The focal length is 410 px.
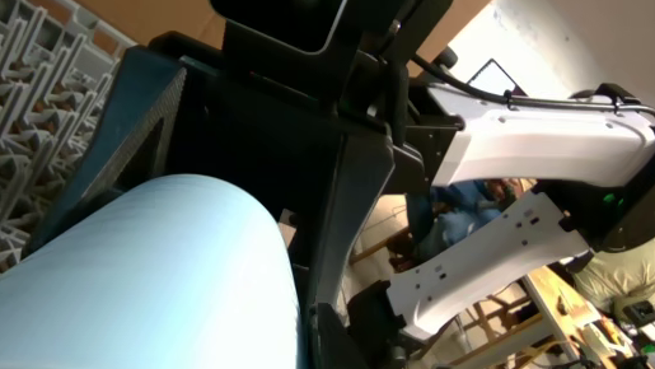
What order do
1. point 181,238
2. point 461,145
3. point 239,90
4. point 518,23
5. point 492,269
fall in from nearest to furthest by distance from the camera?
point 181,238, point 239,90, point 461,145, point 492,269, point 518,23

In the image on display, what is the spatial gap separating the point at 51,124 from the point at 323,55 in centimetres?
49.2

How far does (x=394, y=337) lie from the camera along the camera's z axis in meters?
0.451

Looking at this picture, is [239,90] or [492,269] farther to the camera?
[492,269]

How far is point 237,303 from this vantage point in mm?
69

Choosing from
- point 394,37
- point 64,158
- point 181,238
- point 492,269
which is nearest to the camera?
point 181,238

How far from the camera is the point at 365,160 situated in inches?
5.52

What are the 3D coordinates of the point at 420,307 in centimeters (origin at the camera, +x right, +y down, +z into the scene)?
(9.7, 12.9, 44.4)

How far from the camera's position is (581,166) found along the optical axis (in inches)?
12.89

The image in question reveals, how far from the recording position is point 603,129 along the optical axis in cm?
31.6

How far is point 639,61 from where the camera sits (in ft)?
9.148

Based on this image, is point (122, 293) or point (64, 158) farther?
point (64, 158)

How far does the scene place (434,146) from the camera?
10.51 inches

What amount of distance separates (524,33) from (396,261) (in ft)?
5.491

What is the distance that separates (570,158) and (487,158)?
0.074m

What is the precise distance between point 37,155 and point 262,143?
15.91 inches

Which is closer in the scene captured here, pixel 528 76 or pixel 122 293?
pixel 122 293

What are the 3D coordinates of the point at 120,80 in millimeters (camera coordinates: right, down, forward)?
(-65, -33, 125)

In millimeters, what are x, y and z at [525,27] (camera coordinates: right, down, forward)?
(1236, -982, 2631)

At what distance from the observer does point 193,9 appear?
77.5 cm

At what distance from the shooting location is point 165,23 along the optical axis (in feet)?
2.582

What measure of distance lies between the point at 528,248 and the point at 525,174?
0.116m

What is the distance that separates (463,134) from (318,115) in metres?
0.152
